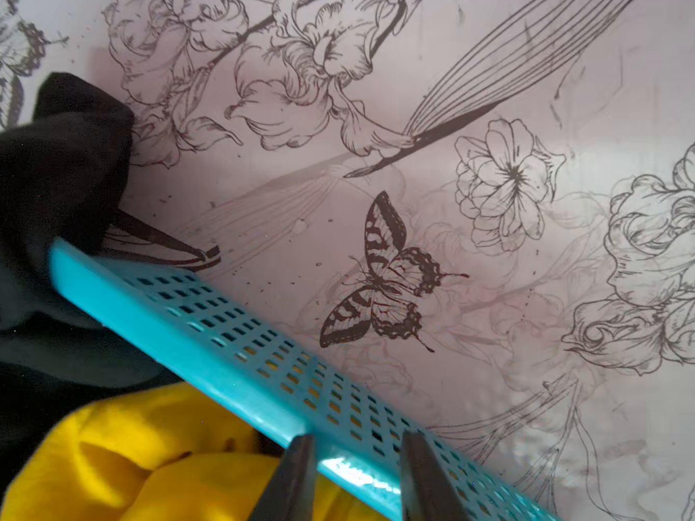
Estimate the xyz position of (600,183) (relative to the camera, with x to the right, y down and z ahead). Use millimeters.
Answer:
(131, -37, 176)

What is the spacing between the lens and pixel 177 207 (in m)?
0.21

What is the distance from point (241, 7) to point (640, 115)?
21.2cm

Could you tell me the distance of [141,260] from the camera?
217 millimetres

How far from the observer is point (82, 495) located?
0.12 meters

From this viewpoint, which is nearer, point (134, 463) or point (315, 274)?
point (134, 463)

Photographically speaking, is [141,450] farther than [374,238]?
No

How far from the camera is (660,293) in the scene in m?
0.18

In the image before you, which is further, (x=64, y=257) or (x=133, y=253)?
(x=133, y=253)

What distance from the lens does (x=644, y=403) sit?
0.621ft

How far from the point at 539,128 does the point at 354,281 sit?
12.3 cm

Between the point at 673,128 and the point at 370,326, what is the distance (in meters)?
0.18

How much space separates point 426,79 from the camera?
0.18 meters

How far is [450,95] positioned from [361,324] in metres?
0.13

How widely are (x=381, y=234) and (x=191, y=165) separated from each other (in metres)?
0.12

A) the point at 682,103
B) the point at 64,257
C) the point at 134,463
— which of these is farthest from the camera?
the point at 682,103

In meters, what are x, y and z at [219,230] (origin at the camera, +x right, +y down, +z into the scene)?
(-0.075, -0.016, 0.207)

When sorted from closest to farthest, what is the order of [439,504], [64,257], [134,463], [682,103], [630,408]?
[439,504] < [64,257] < [134,463] < [682,103] < [630,408]

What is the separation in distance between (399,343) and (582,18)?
18.1 cm

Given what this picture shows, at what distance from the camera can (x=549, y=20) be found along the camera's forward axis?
0.17m

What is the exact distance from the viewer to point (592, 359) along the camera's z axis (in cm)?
19.0

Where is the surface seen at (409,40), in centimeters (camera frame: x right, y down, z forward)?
(3.2, -10.6, 17.8)

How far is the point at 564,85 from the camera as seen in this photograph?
0.562ft
